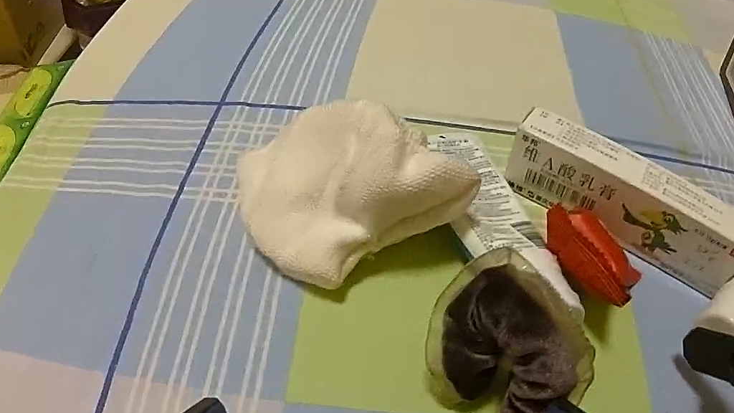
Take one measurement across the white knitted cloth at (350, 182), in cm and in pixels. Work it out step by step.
True span ~ 6.6 cm
Edges: (308, 109), (387, 245)
Span in the image = sqrt((387 - 308)**2 + (245 - 109)**2) = 157 px
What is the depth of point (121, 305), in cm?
20.9
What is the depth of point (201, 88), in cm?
29.8
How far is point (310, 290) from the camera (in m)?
0.22
